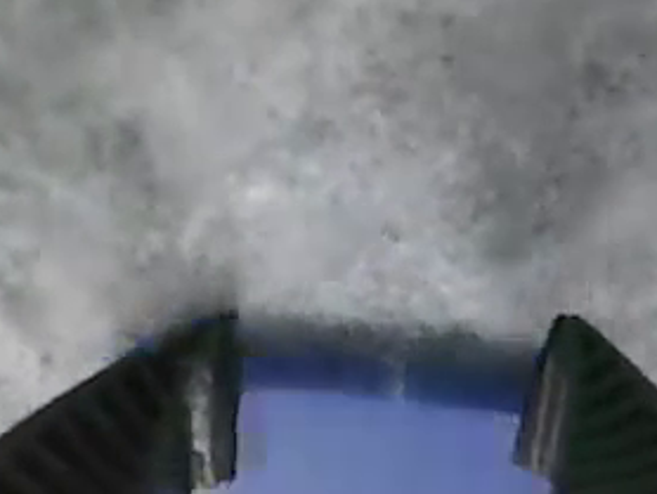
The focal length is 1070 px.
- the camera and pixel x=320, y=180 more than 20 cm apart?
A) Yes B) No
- B) No
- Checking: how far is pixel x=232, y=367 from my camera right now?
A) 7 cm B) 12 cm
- B) 12 cm
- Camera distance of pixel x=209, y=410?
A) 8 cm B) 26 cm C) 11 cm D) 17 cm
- C) 11 cm
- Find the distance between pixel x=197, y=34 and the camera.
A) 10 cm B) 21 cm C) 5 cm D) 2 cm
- A) 10 cm
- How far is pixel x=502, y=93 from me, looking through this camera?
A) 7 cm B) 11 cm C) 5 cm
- B) 11 cm
